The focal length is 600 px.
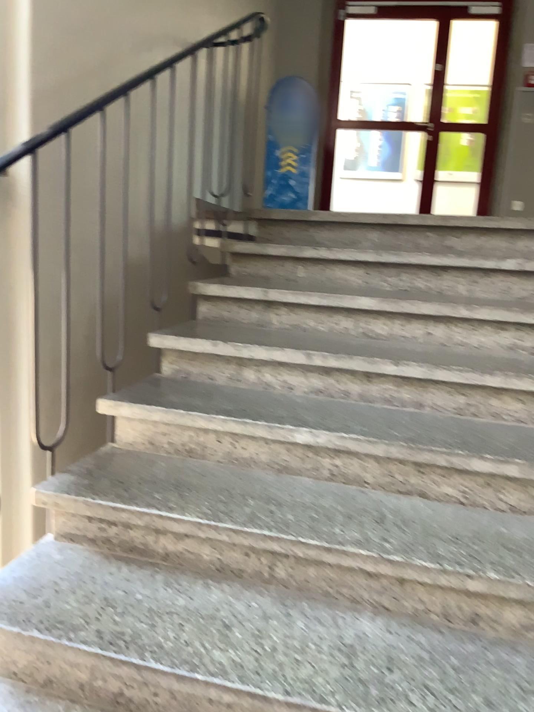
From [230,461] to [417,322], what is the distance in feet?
2.85

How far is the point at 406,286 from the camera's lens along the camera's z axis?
2350mm

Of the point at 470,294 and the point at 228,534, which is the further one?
the point at 470,294

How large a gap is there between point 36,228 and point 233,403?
85 centimetres

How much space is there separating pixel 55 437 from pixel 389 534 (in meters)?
1.22

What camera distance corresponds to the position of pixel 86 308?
2143 millimetres

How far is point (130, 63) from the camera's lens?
2.54 meters

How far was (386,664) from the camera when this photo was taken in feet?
3.94

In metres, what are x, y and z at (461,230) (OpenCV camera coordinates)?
(0.85, -0.51, 2.60)

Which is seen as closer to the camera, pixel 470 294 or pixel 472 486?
pixel 472 486

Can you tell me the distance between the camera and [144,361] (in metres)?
2.43

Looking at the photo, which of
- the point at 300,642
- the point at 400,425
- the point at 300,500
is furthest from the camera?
the point at 400,425

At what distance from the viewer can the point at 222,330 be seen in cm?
216

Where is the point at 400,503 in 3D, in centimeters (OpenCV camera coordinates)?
(35, 41, 156)

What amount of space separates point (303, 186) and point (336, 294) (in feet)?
8.81

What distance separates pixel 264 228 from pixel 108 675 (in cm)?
197

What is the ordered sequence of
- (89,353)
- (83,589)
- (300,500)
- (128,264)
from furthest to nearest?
(128,264), (89,353), (300,500), (83,589)

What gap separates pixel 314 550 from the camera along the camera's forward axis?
138cm

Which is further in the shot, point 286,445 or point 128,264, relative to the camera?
point 128,264

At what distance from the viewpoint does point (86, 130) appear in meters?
2.30

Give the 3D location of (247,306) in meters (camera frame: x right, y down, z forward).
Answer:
(-0.07, -0.17, 2.35)

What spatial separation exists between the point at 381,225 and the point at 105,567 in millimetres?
1843

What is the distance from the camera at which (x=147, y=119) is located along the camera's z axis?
109 inches
